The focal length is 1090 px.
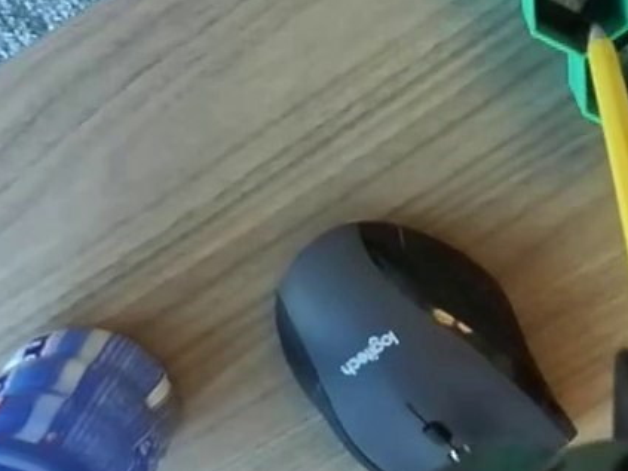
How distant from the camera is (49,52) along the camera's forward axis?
350 mm

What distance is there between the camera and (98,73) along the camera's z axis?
13.74 inches

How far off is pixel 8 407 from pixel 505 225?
6.13 inches

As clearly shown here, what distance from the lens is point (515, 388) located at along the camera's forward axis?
0.326m

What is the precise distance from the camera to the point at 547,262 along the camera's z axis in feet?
1.142

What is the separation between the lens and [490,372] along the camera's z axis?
0.324 meters

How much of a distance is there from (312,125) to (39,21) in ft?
2.774

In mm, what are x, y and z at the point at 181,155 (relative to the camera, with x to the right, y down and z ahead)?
(-40, -24, 353)

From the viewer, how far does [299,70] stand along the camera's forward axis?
339 millimetres

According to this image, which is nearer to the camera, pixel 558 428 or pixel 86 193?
pixel 558 428

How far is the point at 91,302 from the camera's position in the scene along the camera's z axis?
1.226 ft

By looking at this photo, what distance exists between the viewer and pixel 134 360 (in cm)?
36.0

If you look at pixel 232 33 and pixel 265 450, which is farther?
pixel 265 450

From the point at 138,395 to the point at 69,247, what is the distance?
5.5cm

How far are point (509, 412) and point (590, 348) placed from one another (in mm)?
45

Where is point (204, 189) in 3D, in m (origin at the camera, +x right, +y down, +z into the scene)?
(-0.033, -0.014, 0.356)

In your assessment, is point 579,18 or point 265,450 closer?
point 579,18

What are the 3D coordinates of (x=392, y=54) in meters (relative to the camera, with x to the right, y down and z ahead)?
(0.024, -0.054, 0.333)

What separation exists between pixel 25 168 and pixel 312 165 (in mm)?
89

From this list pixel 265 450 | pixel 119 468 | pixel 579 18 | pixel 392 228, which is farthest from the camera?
pixel 265 450

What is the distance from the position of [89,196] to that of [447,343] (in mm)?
123

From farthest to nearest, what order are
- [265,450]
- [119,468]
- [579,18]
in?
[265,450] → [119,468] → [579,18]

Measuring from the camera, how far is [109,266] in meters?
0.369
